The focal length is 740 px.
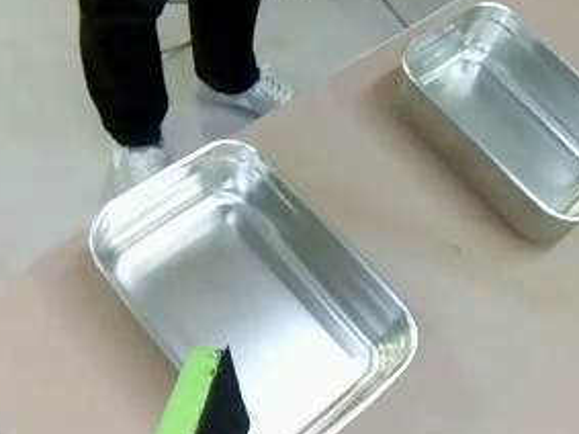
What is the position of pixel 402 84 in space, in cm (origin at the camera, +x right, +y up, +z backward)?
(8.1, 9.6, -53.0)

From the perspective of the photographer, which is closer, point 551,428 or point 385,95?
point 551,428

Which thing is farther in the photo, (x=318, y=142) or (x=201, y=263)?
(x=318, y=142)

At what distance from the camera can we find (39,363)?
43.9 centimetres

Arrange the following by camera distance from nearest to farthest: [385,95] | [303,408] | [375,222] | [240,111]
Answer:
[303,408]
[375,222]
[385,95]
[240,111]

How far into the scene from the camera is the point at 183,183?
0.464 meters

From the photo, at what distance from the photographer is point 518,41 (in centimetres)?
56.8

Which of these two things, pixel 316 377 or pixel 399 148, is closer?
pixel 316 377

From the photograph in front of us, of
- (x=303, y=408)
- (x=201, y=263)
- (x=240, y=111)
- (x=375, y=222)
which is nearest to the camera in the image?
(x=303, y=408)

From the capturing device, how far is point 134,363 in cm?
44.9

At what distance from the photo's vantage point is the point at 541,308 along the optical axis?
513mm

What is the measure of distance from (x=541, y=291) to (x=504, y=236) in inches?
1.96

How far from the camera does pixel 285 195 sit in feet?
1.522

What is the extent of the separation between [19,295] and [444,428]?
28.5cm

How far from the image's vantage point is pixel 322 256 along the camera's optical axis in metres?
0.465

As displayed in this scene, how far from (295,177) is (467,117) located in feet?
0.497

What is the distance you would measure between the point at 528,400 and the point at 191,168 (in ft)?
0.890

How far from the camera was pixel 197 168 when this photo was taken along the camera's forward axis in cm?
46.3

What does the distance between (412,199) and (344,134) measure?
0.071m

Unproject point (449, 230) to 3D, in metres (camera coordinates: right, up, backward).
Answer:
(0.115, -0.010, -0.529)

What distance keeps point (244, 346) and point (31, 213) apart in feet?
3.543

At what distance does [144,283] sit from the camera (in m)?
0.472

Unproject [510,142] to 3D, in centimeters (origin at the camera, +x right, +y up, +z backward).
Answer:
(17.5, 5.9, -57.1)
